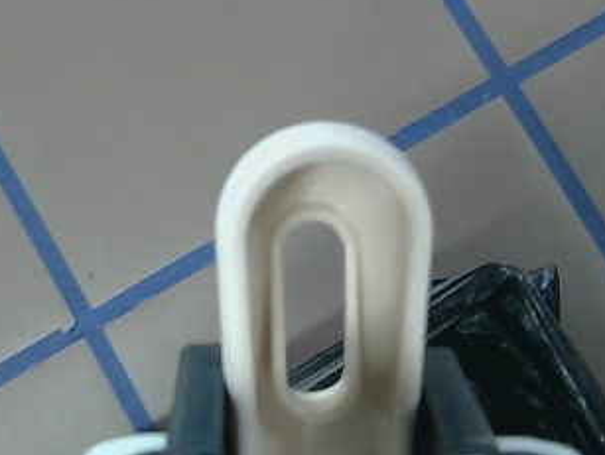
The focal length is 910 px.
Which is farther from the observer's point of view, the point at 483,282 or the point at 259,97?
the point at 259,97

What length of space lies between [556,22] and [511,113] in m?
0.054

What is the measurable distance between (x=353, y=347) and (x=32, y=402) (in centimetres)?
32.1

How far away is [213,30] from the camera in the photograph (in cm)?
46.0

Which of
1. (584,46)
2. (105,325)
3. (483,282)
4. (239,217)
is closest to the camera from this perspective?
(239,217)

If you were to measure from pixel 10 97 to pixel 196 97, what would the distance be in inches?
3.70

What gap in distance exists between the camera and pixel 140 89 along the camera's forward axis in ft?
1.492

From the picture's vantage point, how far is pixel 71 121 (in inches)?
17.76

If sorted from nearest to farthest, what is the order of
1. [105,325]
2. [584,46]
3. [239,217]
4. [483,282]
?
1. [239,217]
2. [483,282]
3. [105,325]
4. [584,46]

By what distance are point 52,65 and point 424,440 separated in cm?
36.8

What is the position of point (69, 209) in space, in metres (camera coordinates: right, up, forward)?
(-0.115, 0.009, 0.444)

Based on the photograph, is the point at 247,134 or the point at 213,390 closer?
the point at 213,390

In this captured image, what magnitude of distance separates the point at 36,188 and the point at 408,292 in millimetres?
344

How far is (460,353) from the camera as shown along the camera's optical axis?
1.180 ft

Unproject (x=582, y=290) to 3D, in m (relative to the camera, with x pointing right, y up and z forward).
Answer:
(0.133, -0.030, 0.445)

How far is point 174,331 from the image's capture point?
0.436m

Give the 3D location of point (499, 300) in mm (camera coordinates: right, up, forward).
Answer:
(72, -27, 339)

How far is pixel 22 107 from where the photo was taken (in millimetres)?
451

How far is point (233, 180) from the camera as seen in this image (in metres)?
0.134

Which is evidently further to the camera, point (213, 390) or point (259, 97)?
point (259, 97)

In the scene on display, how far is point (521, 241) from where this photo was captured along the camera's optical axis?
44.7 centimetres

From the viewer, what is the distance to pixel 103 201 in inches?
17.52

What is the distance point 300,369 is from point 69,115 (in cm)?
17.1
